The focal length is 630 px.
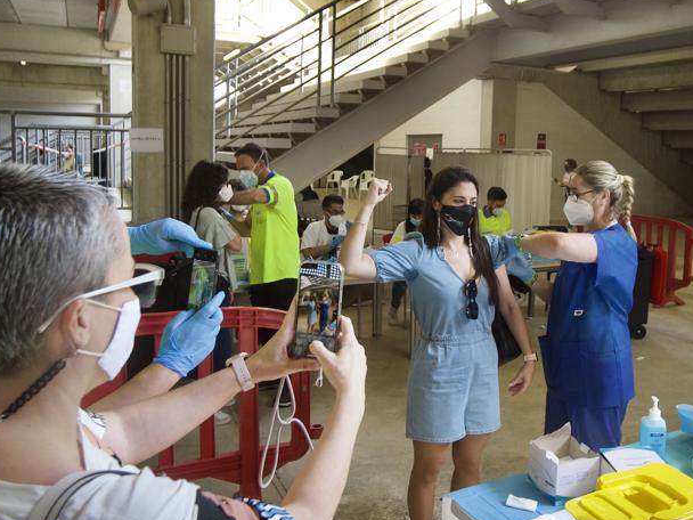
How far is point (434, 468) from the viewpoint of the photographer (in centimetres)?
273

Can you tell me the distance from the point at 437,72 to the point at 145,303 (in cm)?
786

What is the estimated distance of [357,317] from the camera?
22.1ft

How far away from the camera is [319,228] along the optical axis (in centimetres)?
630

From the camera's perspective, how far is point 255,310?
329 cm

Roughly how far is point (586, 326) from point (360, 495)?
1.70 metres

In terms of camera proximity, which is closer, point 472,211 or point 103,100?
point 472,211

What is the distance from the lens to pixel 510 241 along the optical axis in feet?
9.51

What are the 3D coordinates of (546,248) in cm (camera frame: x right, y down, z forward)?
(87, -5, 263)

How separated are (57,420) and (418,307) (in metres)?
1.90

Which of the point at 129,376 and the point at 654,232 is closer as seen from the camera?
the point at 129,376

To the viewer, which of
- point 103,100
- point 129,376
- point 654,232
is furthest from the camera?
point 103,100

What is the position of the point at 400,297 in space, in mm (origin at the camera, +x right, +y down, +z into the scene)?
(647, 409, 7169)

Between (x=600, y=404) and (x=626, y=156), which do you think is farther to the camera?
(x=626, y=156)

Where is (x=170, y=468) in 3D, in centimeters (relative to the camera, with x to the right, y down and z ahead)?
(-78, 94, 305)

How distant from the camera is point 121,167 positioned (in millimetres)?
9826

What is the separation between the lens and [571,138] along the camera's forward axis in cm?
1220

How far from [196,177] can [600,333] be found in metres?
3.05

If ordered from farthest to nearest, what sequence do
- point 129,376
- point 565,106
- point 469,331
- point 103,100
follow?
point 103,100, point 565,106, point 129,376, point 469,331

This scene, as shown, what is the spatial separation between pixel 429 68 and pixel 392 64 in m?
0.50

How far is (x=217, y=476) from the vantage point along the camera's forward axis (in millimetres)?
3206

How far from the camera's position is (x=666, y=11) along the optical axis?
21.4 feet

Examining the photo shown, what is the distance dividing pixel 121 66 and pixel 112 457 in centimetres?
1235
